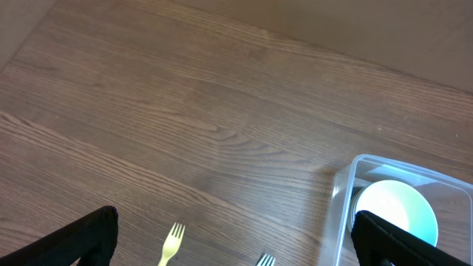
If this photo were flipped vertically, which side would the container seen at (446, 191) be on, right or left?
right

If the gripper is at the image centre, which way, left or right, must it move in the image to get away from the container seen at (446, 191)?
left

